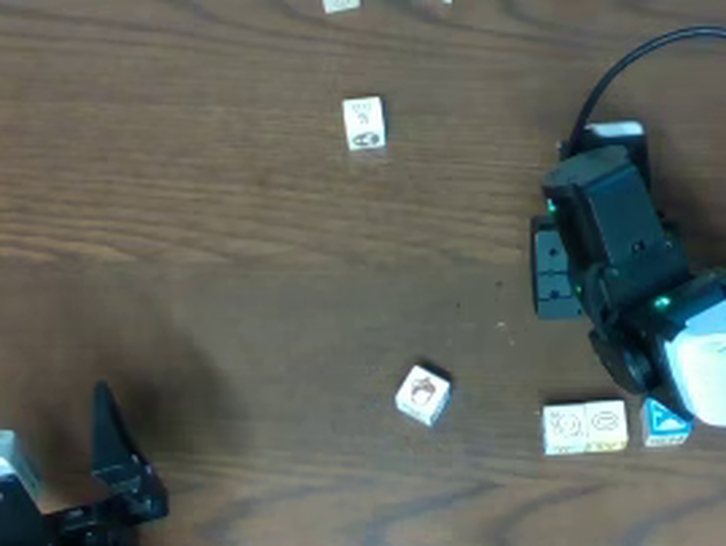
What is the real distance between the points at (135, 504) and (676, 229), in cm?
40.2
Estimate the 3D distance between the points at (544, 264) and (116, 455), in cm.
31.8
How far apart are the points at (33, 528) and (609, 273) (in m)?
0.357
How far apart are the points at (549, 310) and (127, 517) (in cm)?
31.7
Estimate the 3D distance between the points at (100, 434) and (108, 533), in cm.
5.7
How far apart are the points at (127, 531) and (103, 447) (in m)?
0.056
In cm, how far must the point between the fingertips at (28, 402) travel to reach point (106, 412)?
6.3
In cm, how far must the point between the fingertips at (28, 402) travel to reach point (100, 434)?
7.2
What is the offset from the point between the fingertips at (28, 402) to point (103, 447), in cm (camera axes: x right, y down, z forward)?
6.0, 2.3, -5.0
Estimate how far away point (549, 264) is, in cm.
84.8
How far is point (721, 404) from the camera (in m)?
0.644
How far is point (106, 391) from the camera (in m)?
0.739
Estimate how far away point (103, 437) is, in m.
0.710
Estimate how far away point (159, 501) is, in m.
0.732
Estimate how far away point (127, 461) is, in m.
0.694
